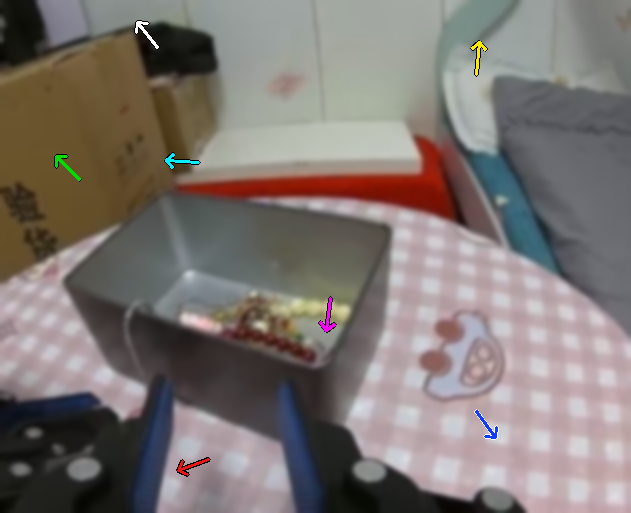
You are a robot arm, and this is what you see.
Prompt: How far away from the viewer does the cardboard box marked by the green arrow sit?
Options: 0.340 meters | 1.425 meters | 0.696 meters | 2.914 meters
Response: 0.696 meters

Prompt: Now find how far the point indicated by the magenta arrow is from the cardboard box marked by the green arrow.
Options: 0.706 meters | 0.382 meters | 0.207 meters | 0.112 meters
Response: 0.706 meters

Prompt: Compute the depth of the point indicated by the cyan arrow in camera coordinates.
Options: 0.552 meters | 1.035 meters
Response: 1.035 meters

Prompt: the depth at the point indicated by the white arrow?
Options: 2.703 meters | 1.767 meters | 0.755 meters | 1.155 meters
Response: 1.155 meters

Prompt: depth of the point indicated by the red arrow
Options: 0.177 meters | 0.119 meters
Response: 0.177 meters

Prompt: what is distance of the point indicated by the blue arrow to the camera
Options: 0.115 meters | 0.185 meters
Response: 0.185 meters

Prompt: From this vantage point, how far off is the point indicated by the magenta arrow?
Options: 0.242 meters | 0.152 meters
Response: 0.242 meters

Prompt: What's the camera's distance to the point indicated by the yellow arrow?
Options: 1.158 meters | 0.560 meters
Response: 1.158 meters

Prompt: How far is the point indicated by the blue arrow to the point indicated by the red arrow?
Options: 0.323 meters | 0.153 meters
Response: 0.153 meters

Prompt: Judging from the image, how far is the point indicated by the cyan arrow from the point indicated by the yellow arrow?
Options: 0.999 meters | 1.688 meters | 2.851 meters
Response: 0.999 meters

